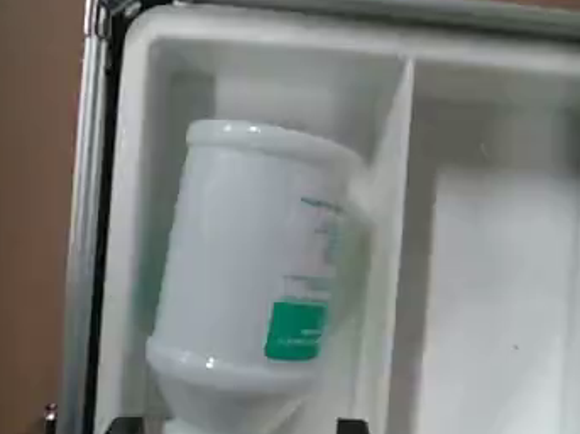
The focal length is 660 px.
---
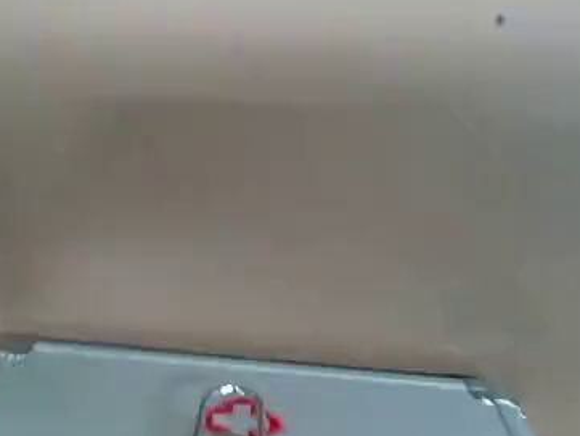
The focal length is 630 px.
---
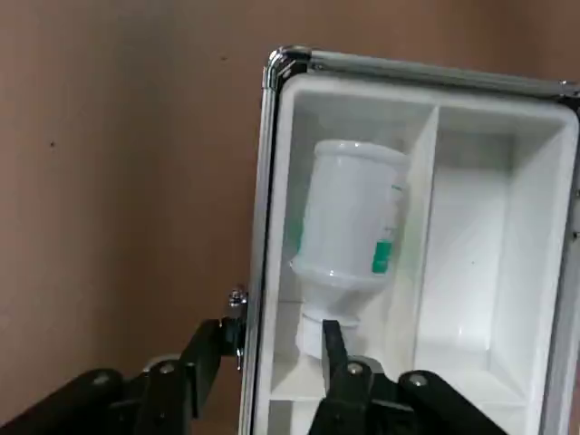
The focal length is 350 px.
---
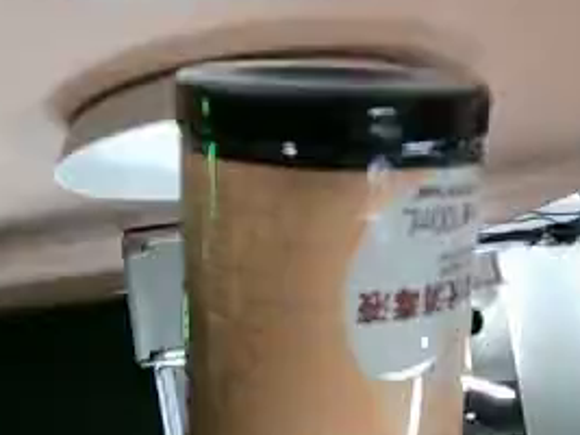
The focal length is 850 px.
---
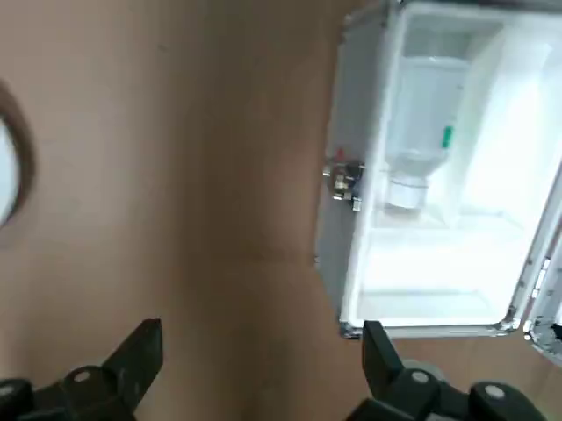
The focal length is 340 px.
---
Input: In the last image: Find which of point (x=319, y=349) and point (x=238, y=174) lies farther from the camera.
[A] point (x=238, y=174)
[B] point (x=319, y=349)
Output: B
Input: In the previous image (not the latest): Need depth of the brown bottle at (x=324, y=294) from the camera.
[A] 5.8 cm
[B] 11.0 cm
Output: B
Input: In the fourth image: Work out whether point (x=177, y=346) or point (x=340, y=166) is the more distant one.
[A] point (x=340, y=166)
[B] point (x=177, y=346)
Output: B
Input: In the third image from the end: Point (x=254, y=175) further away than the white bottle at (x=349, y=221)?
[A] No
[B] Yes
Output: B
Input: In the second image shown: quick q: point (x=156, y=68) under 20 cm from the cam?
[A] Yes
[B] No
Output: B
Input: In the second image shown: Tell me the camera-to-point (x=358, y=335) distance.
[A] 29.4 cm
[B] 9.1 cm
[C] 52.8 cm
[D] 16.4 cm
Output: A
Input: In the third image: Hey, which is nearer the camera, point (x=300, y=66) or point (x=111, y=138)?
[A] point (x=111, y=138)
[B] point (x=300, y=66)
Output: B
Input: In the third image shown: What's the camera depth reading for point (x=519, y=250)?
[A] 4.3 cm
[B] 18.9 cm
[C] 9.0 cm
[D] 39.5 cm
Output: B
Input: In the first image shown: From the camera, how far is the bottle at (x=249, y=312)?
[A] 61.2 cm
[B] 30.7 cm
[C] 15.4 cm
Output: C
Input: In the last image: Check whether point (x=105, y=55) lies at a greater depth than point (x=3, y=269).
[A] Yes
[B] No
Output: B
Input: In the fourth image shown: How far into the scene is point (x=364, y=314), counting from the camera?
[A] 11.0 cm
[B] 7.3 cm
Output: A
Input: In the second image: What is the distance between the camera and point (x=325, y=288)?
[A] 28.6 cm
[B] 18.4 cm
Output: A
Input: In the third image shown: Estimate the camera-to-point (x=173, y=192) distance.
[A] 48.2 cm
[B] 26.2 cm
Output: B
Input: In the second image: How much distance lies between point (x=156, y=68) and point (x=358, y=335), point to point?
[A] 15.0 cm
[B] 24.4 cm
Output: A
